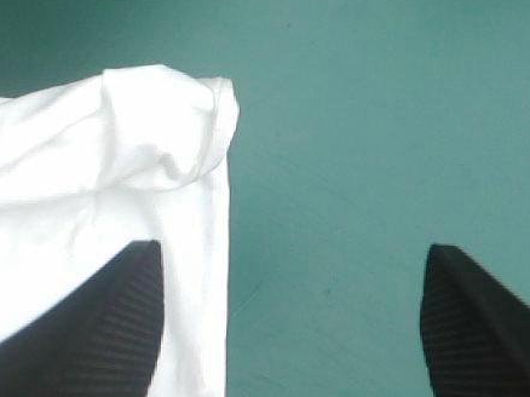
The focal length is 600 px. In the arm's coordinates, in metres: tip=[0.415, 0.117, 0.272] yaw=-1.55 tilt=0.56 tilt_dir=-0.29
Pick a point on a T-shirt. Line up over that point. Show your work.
T-shirt: at (49, 185)
Where the gripper would land: (220, 250)
Error right in the image: about -0.083 m
Error up in the image: about 0.030 m
Image right, in the arm's axes = (cos(yaw), sin(yaw)) = (cos(-1.55), sin(-1.55)) = (0.021, -1.000)
Image up, in the arm's axes = (-sin(yaw), cos(yaw)) = (1.000, 0.021)
Move = error right * image right + error up * image up = -0.083 * (0.021, -1.000) + 0.030 * (1.000, 0.021) = (0.028, 0.084) m
Goal = tip + move = (0.415, 0.117) + (0.028, 0.084) = (0.443, 0.201) m
Length of the move = sqrt(0.028^2 + 0.084^2) = 0.089 m
Lined up to begin with (within 0.02 m)? 0.089 >= 0.02, so no
